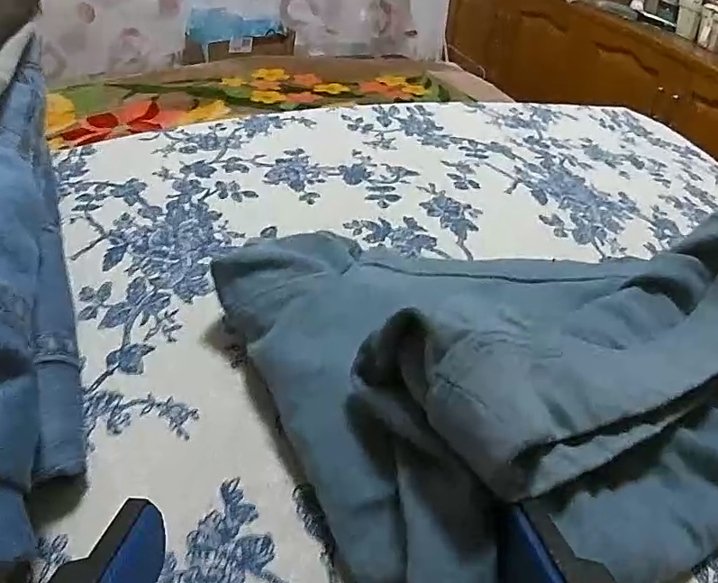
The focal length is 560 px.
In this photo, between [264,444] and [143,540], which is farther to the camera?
[264,444]

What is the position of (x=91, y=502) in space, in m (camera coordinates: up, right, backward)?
(-0.062, -0.081, -0.147)

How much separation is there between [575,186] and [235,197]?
0.693 ft

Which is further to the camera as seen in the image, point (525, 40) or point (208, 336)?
point (525, 40)

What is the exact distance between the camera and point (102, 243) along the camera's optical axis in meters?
0.24

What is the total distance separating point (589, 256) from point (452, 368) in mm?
187

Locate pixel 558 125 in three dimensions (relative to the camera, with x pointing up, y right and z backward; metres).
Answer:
(0.138, 0.161, -0.421)

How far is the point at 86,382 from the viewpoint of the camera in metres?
0.18

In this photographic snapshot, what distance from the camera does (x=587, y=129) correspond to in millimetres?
427

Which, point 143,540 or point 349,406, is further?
point 349,406

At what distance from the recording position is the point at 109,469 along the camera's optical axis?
156 millimetres

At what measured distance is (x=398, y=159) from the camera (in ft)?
1.09

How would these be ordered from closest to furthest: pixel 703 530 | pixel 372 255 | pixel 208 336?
pixel 703 530 < pixel 208 336 < pixel 372 255

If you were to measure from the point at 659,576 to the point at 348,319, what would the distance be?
0.13 meters

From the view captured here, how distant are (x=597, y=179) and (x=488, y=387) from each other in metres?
0.28

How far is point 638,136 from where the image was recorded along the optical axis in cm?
44.3

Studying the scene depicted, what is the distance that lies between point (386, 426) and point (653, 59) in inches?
66.76

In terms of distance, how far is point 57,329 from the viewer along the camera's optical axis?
172 millimetres

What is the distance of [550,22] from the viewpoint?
1.73 meters

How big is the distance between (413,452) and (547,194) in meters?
0.23

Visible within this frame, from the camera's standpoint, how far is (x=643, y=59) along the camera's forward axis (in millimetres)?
1428

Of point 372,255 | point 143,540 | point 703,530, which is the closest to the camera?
point 143,540

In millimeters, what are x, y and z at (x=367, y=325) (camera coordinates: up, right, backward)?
(-11, 3, -181)
